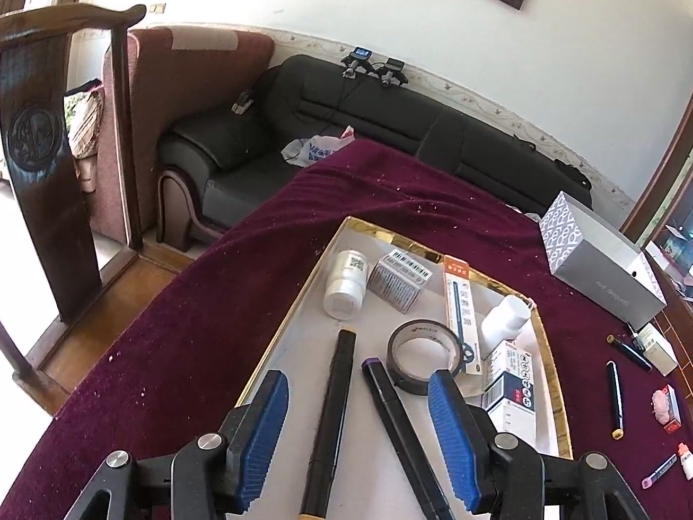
Prompt: what is distance of the white jar located at (346, 285) to the camera
A rough figure will do.
Response: The camera is 25 centimeters from the white jar located at (346, 285).

Prompt: How far is the grey box located at (603, 272) from me, looking through this camera? A rough figure will do.
Response: That's 45 centimeters.

Prompt: Please determine how far apart the grey box located at (603, 272) and the carton located at (510, 383) are. A rough figure will do.
Response: Approximately 40 centimeters.

Prompt: I'm wondering whether the small barcoded box located at (402, 277) is less wide than 3 centimeters. Write 1 for yes and 0 for no.
Response: 0

Prompt: In the real world, how wide is the white jar located at (346, 285)? A rough figure will do.
Response: roughly 3 centimeters

Prompt: Order the pen box located at (463, 320) and the orange-capped marker located at (330, 426) by distance to the camera: which is closest?
Response: Closer: the orange-capped marker

Prompt: how far is the purple-capped marker located at (410, 452) from the pen box located at (463, 320) in real life
A rough figure will do.
Response: Around 13 centimeters, point to point.

